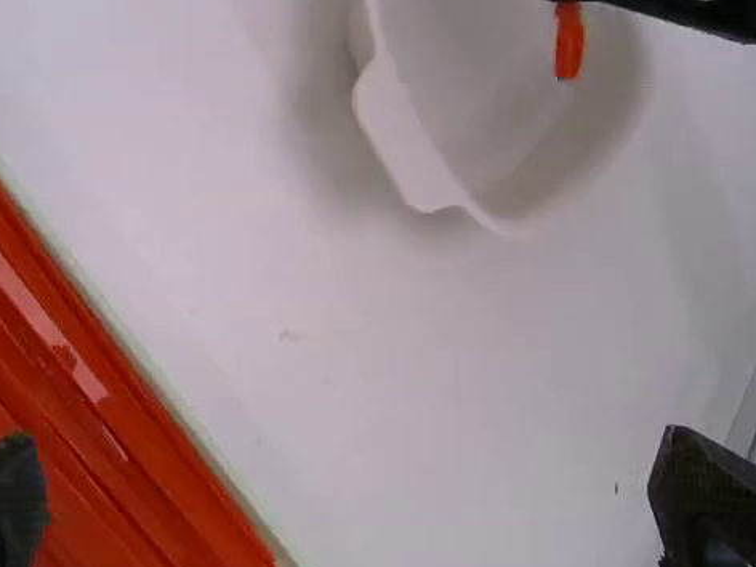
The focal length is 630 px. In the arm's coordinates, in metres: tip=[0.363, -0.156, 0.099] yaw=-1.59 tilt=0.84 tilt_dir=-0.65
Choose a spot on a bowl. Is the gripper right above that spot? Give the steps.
Bowl: pixel (430, 152)
Going straight down, the gripper lands at: (135, 410)
Offset right in the image: about 0.095 m
Offset up in the image: about 0.092 m
Image right, in the arm's axes = (cos(yaw), sin(yaw)) = (cos(-1.59), sin(-1.59)) = (-0.019, -1.000)
Image up, in the arm's axes = (-sin(yaw), cos(yaw)) = (1.000, -0.019)
Move = offset right * image right + offset up * image up = 0.095 * (-0.019, -1.000) + 0.092 * (1.000, -0.019) = (0.090, -0.097) m
Goal = tip + move = (0.363, -0.156) + (0.090, -0.097) = (0.453, -0.253) m
Distance to move = sqrt(0.090^2 + (-0.097)^2) = 0.132 m
Lined up (within 0.02 m)? 0.132 >= 0.02, so no
